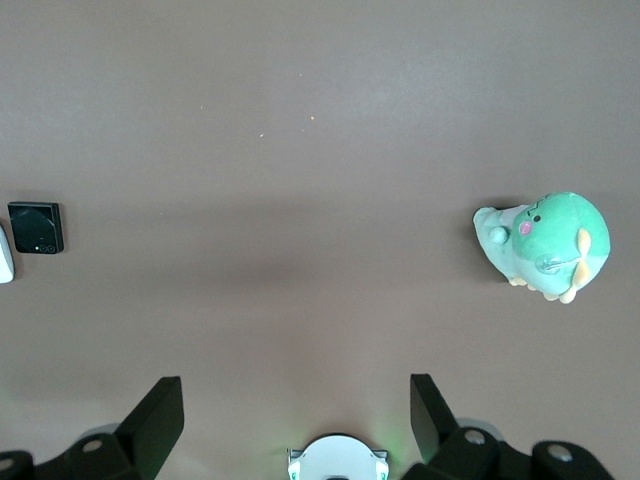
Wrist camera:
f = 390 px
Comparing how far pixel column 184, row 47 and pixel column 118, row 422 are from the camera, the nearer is pixel column 184, row 47.
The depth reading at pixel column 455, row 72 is 55.6 cm.
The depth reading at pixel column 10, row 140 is 60.4 cm.
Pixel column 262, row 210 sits 61.8 cm from the camera.
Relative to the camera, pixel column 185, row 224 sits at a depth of 62.9 cm.
